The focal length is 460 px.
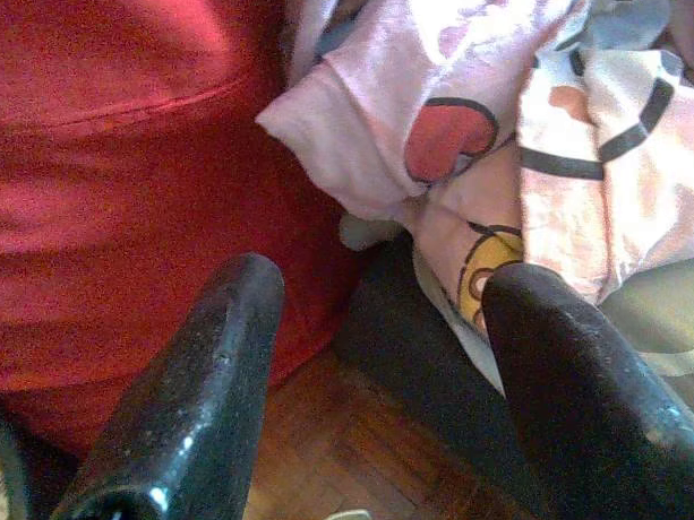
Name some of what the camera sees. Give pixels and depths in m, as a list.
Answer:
- wooden floor [327,464]: 0.566 m

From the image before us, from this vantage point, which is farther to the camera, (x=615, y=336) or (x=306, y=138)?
(x=306, y=138)

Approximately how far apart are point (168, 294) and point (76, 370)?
0.261ft

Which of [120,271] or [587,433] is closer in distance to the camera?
[587,433]

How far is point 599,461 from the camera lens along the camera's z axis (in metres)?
0.061

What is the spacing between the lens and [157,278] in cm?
29.8

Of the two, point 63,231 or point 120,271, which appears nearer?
point 63,231

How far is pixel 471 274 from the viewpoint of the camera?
0.274m

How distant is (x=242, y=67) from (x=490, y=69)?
133 millimetres

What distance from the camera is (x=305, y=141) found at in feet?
0.824

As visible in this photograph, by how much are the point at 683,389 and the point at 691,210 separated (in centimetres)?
11.5

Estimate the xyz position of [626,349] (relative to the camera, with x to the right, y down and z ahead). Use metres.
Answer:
(0.041, 0.013, 0.067)

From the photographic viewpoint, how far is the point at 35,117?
0.571 feet

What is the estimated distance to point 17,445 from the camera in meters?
0.314

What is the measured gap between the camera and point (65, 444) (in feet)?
1.212

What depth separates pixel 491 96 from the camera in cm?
24.8

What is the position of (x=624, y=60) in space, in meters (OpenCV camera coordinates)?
(0.153, -0.110, 0.249)
